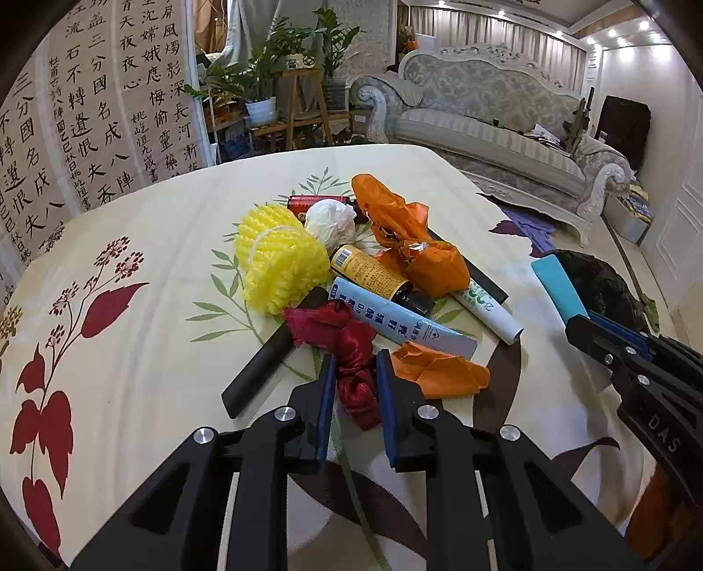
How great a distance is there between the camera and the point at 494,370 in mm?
137

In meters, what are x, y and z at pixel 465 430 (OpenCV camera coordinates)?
(0.033, 0.040, 0.068)

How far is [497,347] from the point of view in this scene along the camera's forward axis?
0.147 meters

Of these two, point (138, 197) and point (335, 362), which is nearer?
point (335, 362)

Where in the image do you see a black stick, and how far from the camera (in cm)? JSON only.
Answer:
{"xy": [273, 351], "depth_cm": 13.7}

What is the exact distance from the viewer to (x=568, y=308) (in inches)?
4.87

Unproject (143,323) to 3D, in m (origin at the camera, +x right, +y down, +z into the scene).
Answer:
(-0.156, 0.021, 0.153)

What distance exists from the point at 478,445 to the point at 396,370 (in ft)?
0.206

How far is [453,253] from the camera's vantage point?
146mm

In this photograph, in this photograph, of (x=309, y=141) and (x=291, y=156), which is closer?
(x=291, y=156)

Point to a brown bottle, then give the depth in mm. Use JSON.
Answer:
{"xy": [369, 272], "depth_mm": 158}

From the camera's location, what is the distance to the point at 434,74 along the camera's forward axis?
1.503 meters

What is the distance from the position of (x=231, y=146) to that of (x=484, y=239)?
152.0 cm

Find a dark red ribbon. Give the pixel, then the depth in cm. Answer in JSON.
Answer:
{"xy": [351, 351], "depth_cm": 12.0}

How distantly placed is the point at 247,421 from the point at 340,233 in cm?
12.9

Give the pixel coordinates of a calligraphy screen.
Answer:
(88, 123)

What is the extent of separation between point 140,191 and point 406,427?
0.502 meters

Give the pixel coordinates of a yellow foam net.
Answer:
(276,259)

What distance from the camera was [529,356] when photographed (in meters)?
0.141

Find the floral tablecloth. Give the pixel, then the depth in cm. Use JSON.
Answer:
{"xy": [145, 395], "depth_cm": 11.8}

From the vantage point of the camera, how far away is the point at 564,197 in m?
1.188

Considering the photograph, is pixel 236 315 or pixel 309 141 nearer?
pixel 236 315

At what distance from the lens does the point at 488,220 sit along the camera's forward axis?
239 mm
